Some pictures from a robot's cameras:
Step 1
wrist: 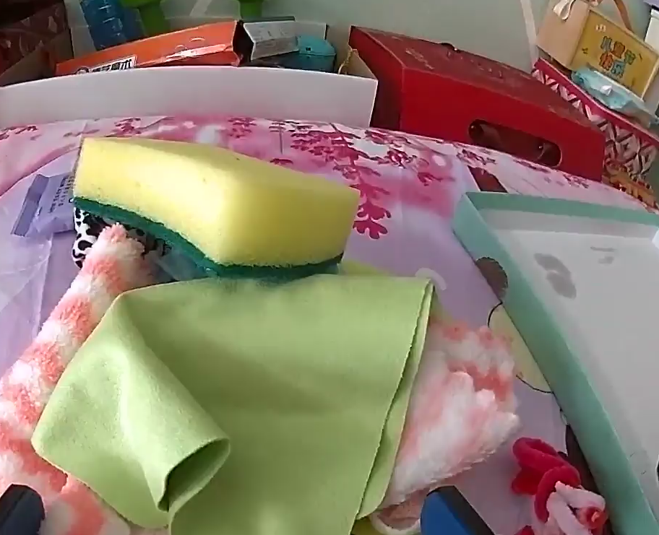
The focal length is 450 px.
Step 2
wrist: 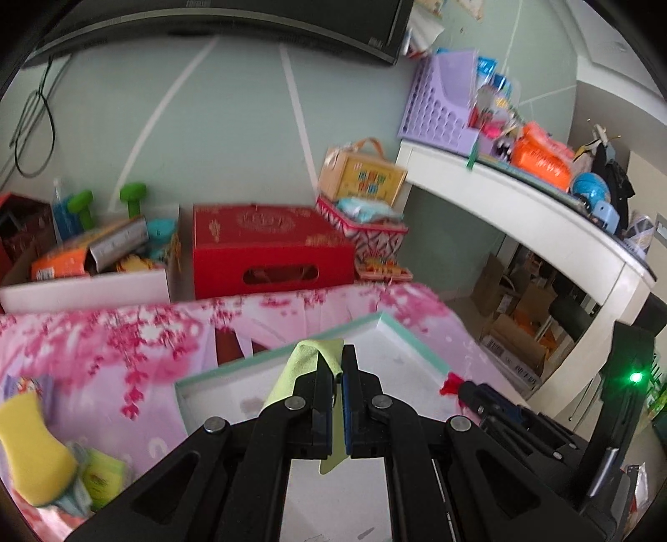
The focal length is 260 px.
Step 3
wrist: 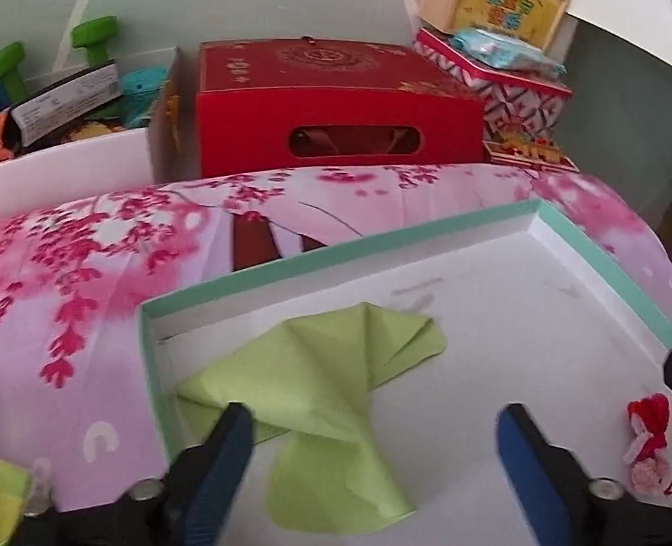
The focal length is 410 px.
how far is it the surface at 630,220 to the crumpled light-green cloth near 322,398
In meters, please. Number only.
0.385
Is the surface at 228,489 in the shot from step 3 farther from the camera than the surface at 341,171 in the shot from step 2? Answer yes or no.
No
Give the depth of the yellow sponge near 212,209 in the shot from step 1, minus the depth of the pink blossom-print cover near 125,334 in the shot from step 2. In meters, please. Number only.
-0.129
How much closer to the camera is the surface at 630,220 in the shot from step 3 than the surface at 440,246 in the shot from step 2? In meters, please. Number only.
0.790
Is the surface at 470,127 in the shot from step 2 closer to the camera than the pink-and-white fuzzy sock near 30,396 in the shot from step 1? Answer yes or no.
No
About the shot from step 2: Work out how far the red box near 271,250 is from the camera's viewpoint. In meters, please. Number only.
0.453
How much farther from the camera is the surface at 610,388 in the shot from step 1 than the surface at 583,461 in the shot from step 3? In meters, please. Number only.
0.055
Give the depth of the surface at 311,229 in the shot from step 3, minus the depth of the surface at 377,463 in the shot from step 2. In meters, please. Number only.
0.072
